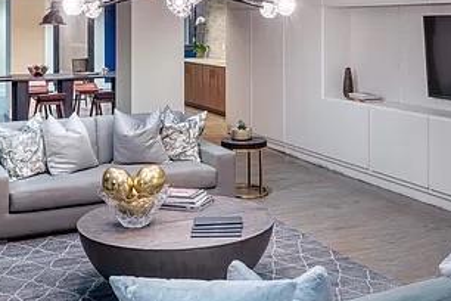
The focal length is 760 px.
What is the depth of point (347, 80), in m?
8.570
